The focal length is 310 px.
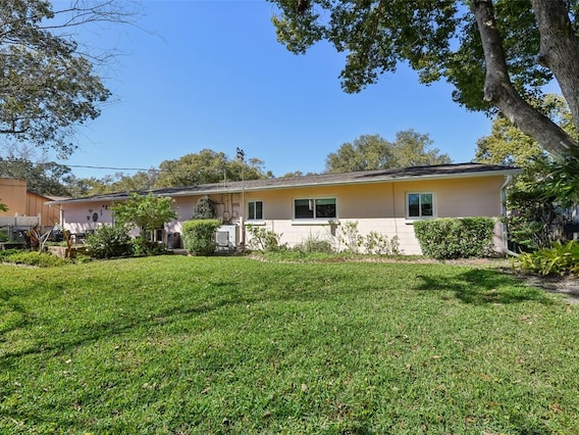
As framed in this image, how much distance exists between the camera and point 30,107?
4761 mm

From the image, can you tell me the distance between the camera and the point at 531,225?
8.10 meters

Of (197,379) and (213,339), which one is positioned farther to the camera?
(213,339)

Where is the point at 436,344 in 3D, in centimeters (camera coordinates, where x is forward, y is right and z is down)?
(341, 158, 137)

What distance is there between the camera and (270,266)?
831 cm

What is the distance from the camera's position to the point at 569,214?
10.2 meters

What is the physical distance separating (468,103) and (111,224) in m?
17.1

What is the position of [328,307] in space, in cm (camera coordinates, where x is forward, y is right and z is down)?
(464, 58, 134)

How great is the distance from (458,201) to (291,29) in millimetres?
7639

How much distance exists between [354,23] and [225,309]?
9.83 metres

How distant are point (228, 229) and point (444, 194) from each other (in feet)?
25.8

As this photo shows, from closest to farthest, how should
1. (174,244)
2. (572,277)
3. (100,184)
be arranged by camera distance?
(572,277) → (174,244) → (100,184)

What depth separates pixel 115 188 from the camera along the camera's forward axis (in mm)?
40302

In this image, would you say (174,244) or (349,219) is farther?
(174,244)

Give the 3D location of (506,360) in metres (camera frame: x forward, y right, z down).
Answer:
(3.07, 2.08, 1.38)

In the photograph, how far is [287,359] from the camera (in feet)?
9.99

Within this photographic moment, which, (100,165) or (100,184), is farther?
(100,184)

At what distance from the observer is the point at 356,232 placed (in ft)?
36.5

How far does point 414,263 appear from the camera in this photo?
8.58 metres

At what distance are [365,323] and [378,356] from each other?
89 cm

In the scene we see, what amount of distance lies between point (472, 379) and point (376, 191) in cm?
865

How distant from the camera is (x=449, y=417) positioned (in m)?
2.26

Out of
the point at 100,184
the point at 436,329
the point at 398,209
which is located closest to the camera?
the point at 436,329
